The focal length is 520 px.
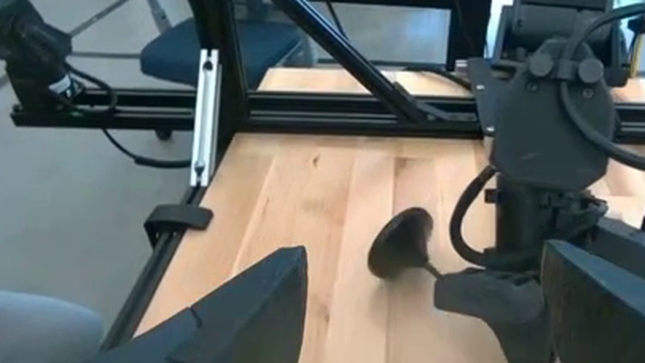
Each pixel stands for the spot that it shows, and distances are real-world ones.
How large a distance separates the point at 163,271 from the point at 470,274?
0.286 m

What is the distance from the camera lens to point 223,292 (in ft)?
0.265

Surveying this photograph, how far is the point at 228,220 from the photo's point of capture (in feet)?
1.687

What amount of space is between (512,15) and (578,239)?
0.148 meters

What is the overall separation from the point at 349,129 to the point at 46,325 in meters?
0.482

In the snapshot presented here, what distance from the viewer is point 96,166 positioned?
6.844 ft

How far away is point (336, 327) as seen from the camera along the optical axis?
1.329 ft

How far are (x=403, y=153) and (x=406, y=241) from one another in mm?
186

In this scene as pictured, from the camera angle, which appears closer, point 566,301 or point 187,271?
point 566,301

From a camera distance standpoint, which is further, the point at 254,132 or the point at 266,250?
the point at 254,132

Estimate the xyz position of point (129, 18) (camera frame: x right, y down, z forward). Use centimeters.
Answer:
(-117.5, -100.7, 330.8)

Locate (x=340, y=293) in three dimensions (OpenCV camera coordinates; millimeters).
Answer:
(16, 93, 432)

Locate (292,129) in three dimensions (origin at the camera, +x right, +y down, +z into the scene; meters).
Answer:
(-0.035, -0.062, 0.630)

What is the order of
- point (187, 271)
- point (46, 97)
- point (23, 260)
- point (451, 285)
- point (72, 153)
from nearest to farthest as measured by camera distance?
1. point (451, 285)
2. point (187, 271)
3. point (46, 97)
4. point (23, 260)
5. point (72, 153)

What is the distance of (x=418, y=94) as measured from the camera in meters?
0.688

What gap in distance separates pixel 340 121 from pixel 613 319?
553mm

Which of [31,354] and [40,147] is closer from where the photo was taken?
[31,354]

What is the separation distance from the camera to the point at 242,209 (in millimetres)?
528

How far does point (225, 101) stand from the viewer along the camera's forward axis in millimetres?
613

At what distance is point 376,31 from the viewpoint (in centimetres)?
276.9

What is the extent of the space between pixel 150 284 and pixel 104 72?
252.6 centimetres

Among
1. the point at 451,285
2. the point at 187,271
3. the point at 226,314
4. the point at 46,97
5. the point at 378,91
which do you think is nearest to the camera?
the point at 226,314

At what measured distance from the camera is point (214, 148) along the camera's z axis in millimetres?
577
